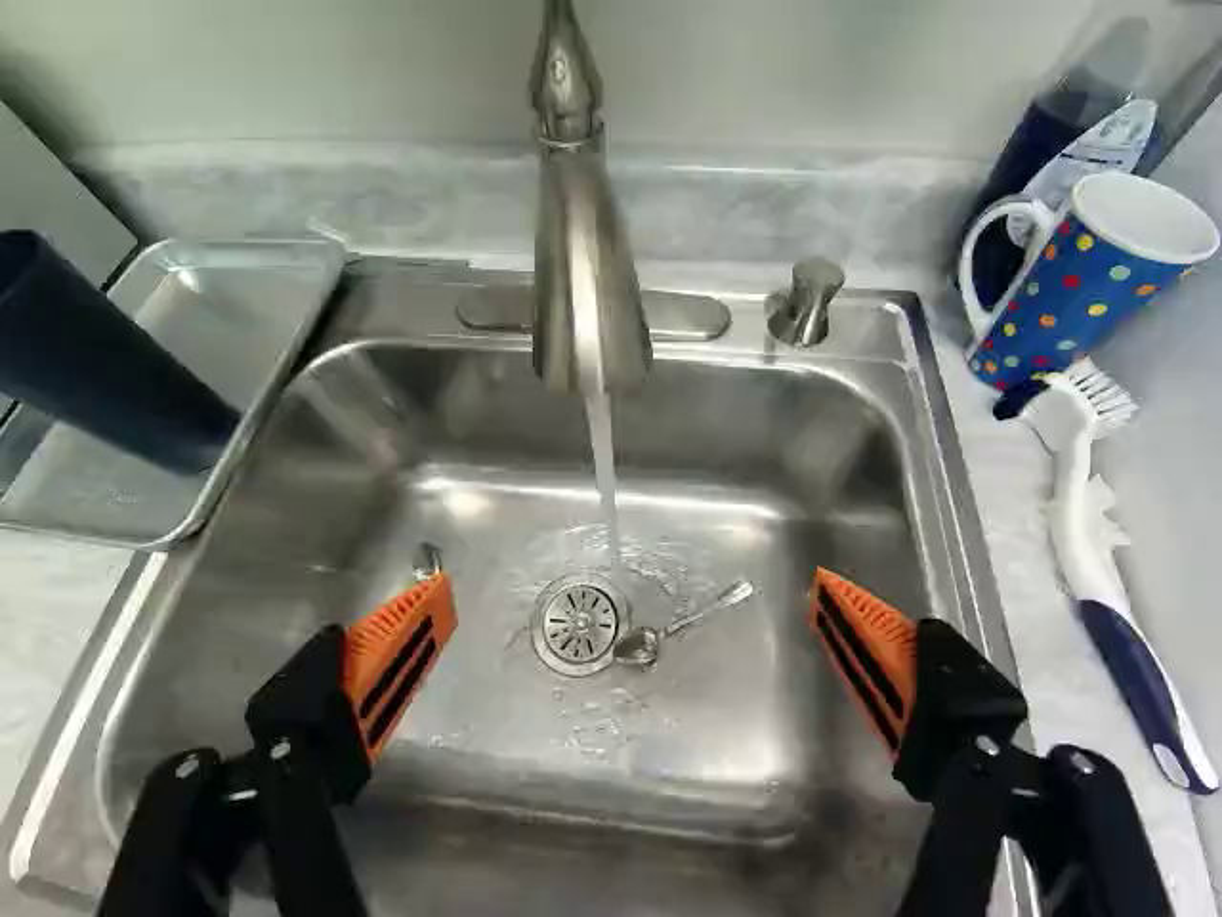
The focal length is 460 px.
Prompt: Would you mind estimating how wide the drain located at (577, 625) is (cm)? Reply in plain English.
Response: The drain located at (577, 625): about 9.8 centimeters.

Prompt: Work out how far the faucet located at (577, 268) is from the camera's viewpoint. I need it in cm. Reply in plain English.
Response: It's roughly 18.1 centimeters from the lens.

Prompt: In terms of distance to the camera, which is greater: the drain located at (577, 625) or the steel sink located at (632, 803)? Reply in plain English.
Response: The drain is deeper.

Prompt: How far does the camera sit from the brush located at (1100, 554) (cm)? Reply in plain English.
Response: About 30.9 centimeters from the camera.

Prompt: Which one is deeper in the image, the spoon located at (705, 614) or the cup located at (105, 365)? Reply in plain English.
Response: The spoon is more distant.

